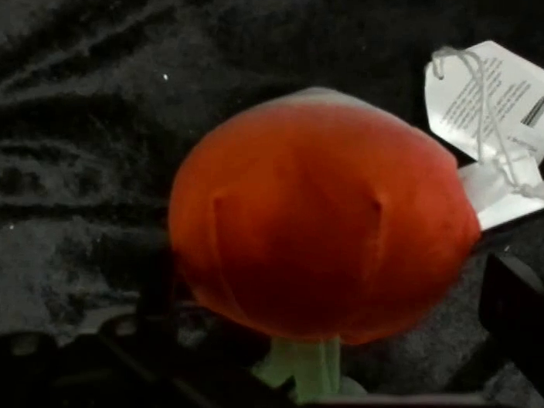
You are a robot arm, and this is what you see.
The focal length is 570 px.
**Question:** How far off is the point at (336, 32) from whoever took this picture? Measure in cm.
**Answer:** 18.4 cm or so.

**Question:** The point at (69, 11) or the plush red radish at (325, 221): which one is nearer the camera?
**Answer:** The closer one is the plush red radish at (325, 221).

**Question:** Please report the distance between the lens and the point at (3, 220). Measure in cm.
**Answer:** It's roughly 20.3 cm from the lens.

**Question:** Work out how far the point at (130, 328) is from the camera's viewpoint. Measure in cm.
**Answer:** Roughly 11.3 cm.

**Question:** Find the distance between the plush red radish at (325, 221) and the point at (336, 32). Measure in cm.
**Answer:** It comes to 7.9 cm.

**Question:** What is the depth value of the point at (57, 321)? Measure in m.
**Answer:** I'd say 0.221 m.

